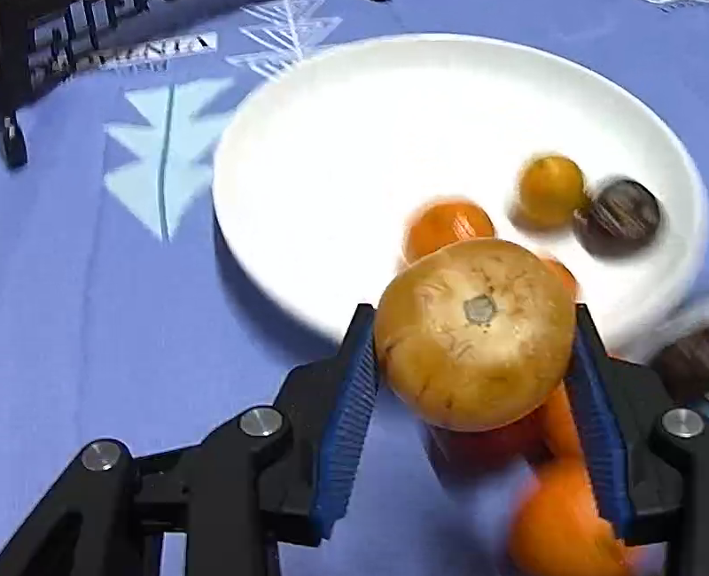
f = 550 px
depth check: the spot at (x=601, y=216) vs the spot at (x=436, y=260), which is farther
spot at (x=601, y=216)
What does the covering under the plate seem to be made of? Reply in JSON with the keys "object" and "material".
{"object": "table covering", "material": "fabric"}
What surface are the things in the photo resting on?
They are on a surface covered with a blue cloth that has light tree-like shapes printed on it.
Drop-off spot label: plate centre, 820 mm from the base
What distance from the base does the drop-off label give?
820 mm
Could you estimate how far the yellow-brown fruit at (x=476, y=336) is from the camera, in inches? Leave out the unit.
3.9
If I'm looking through this camera, how far away is the white plate at (x=345, y=133), in inches? Leave out the unit.
12.7
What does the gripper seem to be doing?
Moving fruit, probably onto a plate
